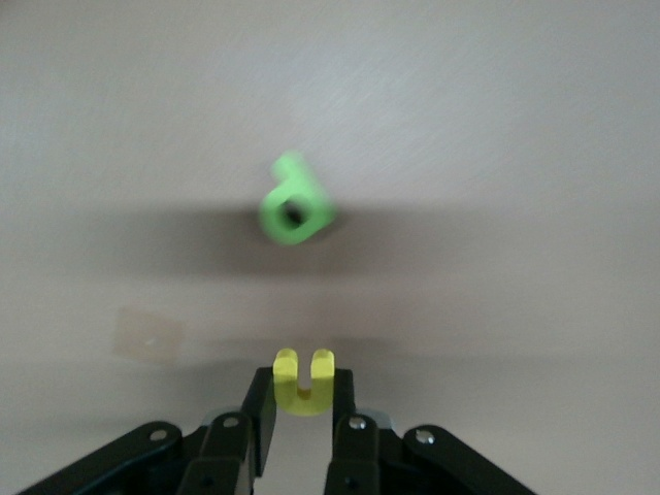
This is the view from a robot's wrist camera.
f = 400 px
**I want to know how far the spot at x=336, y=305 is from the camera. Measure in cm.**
17.6 cm

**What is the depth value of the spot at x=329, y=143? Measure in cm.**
16.5 cm

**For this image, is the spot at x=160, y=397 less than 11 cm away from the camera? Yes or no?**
No

